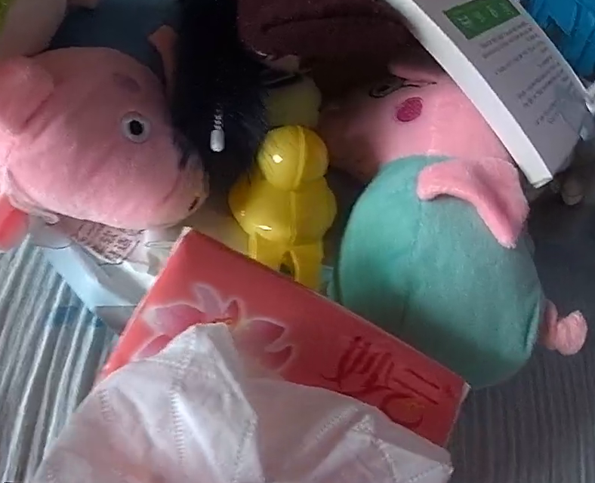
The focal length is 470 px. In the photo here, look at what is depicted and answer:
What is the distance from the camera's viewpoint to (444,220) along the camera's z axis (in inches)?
7.62

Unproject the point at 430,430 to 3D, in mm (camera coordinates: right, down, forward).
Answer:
(47, 61, 145)

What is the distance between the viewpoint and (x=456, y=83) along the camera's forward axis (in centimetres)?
22.2

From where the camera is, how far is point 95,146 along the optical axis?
180 mm

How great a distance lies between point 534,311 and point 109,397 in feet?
0.575

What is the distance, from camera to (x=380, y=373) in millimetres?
150

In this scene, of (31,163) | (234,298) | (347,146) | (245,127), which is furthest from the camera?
(347,146)

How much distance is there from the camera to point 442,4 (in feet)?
0.674

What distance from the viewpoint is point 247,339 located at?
5.64 inches

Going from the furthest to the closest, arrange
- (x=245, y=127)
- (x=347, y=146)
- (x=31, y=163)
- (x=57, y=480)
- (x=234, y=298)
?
(x=347, y=146) > (x=245, y=127) > (x=31, y=163) > (x=234, y=298) > (x=57, y=480)

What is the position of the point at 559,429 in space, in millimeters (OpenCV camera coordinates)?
(148, 91, 215)

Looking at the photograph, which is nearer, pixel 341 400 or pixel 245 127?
pixel 341 400

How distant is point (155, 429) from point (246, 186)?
0.438 ft

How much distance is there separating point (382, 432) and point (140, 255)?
0.146m

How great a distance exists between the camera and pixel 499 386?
0.227 meters

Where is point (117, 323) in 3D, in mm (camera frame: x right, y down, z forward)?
(-82, 36, 202)

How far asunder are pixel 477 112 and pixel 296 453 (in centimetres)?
18.0

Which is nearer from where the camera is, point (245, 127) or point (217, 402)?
point (217, 402)

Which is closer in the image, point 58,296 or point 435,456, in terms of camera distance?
point 435,456

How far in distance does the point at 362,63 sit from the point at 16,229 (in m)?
0.197

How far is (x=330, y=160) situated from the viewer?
0.849ft

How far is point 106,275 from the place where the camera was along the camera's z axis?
0.687ft

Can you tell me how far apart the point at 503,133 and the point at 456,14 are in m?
0.064
